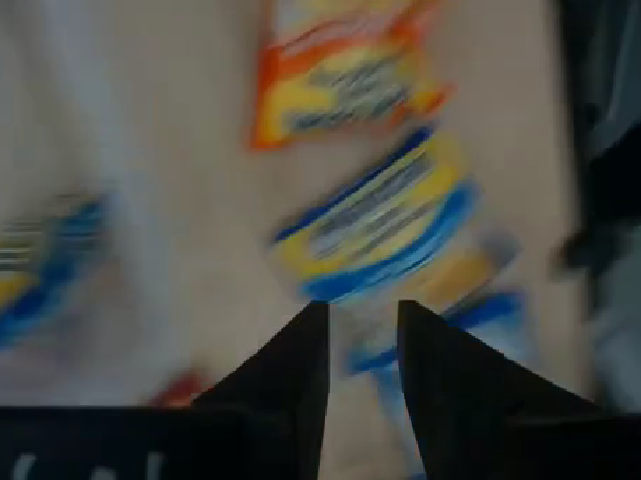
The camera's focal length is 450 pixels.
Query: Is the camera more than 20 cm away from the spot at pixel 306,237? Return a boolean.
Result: true
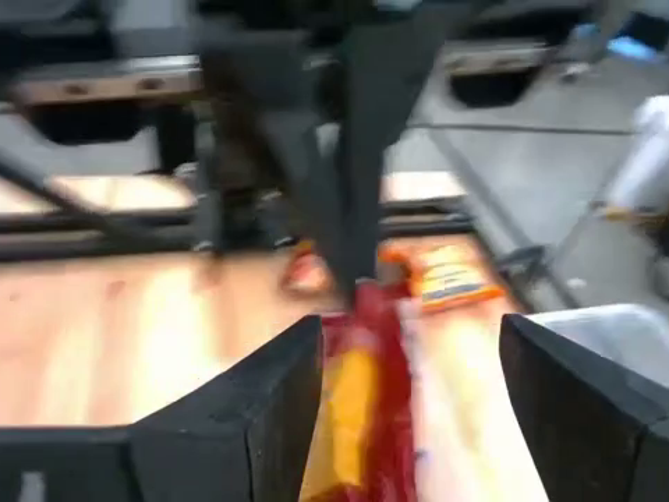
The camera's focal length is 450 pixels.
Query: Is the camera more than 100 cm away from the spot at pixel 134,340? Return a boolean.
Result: false
